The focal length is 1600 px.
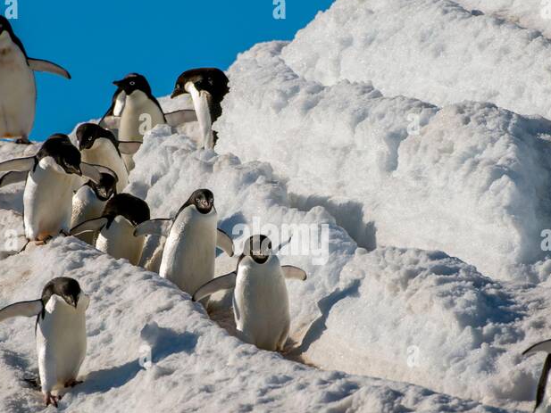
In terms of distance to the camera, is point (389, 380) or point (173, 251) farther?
point (173, 251)

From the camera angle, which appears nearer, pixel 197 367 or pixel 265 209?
pixel 197 367

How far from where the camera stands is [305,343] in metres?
13.6

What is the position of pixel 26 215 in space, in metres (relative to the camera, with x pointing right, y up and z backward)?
(-2.39, -0.09, -15.36)

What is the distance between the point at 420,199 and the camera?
1545 cm

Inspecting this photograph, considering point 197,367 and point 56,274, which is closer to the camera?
point 197,367

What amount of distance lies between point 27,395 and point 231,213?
12.9 feet

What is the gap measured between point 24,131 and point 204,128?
227 centimetres

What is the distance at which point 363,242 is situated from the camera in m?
15.9

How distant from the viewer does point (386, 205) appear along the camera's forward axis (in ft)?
51.9

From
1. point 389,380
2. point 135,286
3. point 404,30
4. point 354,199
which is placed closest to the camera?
point 389,380

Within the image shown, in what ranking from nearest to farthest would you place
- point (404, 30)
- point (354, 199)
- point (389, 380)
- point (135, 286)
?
point (389, 380) < point (135, 286) < point (354, 199) < point (404, 30)

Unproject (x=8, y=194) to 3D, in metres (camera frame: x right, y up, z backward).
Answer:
(-2.87, 0.13, -17.22)

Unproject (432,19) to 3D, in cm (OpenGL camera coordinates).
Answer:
(191, 227, -1952)

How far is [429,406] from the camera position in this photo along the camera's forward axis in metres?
10.8

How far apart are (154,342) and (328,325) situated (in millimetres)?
1663

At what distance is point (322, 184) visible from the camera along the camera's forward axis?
16.9 meters

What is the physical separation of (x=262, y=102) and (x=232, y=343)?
6.46 meters

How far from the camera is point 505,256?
14.5 metres

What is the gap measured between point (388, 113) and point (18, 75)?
15.5 feet

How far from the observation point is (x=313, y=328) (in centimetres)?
1368

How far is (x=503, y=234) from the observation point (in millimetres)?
14655

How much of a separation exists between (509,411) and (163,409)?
98.5 inches
